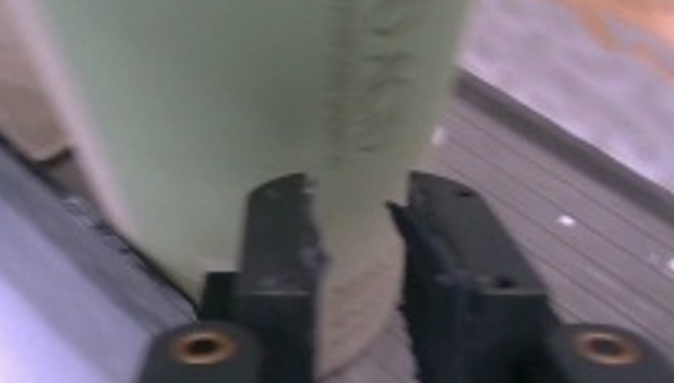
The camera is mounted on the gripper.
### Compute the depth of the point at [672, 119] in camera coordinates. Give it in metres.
Approximately 0.226 metres.

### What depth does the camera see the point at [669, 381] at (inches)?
Approximately 2.6 inches.

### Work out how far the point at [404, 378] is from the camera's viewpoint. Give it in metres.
Approximately 0.208 metres.

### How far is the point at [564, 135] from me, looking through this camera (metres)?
Approximately 0.256 metres.

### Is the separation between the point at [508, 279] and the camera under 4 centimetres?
Nope.

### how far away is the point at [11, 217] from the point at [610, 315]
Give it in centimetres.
Approximately 19.6 centimetres.

